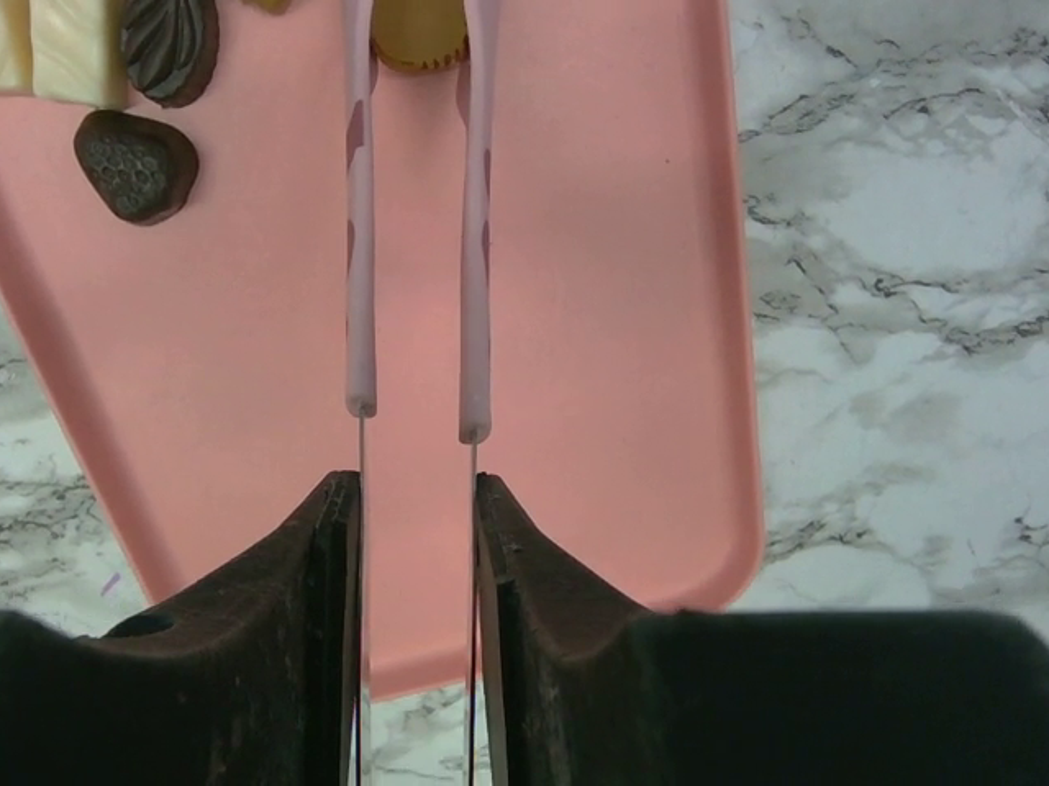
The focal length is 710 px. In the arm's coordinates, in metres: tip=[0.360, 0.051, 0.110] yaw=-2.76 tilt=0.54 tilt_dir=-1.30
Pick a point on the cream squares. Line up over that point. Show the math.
Cream squares: at (25, 40)
Going straight down, the gripper lands at: (411, 361)
Gap right in the picture ≈ -0.098 m
Gap up in the picture ≈ 0.095 m
Picture right, in the arm's axes = (cos(yaw), sin(yaw)) = (cos(-2.76), sin(-2.76)) = (-0.928, -0.372)
Picture up, in the arm's axes = (-sin(yaw), cos(yaw)) = (0.372, -0.928)
Move = gap right × picture right + gap up × picture up = -0.098 × (-0.928, -0.372) + 0.095 × (0.372, -0.928) = (0.126, -0.052) m
Goal = tip + move = (0.360, 0.051) + (0.126, -0.052) = (0.486, -0.001) m
Distance to move = √(0.126² + (-0.052)²) = 0.136 m
Lined up before the move (within 0.02 m)? 0.136 ≥ 0.02, so no
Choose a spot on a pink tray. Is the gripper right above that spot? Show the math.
Pink tray: at (600, 295)
Going straight down, the gripper lands at: (411, 361)
Gap right in the picture ≈ 0.062 m
Gap up in the picture ≈ 0.021 m
Picture right, in the arm's axes = (cos(yaw), sin(yaw)) = (cos(-2.76), sin(-2.76)) = (-0.928, -0.372)
Picture up, in the arm's axes = (-sin(yaw), cos(yaw)) = (0.372, -0.928)
Move = gap right × picture right + gap up × picture up = 0.062 × (-0.928, -0.372) + 0.021 × (0.372, -0.928) = (-0.050, -0.043) m
Goal = tip + move = (0.360, 0.051) + (-0.050, -0.043) = (0.310, 0.008) m
Distance to move = √((-0.050)² + (-0.043)²) = 0.066 m
Lined up (within 0.02 m)? 0.066 ≥ 0.02, so no
